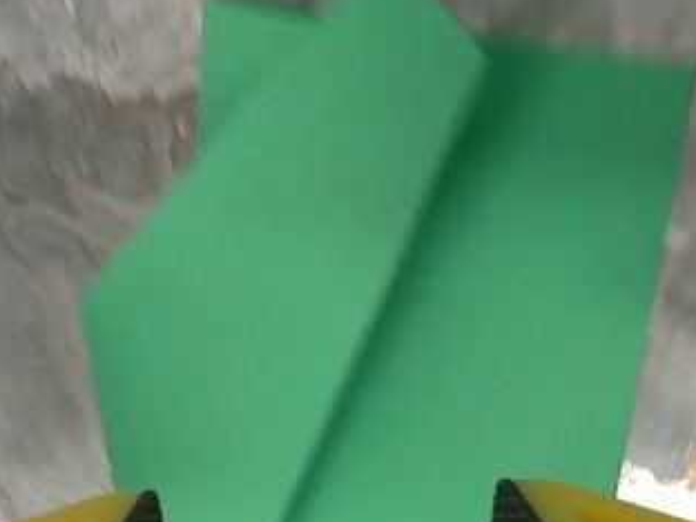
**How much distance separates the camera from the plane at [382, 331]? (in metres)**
About 0.152 m

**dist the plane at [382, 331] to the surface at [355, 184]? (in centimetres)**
About 2.6 cm

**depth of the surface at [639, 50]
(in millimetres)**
About 113 mm

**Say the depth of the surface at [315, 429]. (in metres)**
About 0.165 m

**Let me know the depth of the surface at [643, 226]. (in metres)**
About 0.118 m

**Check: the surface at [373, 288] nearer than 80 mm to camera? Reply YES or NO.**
NO

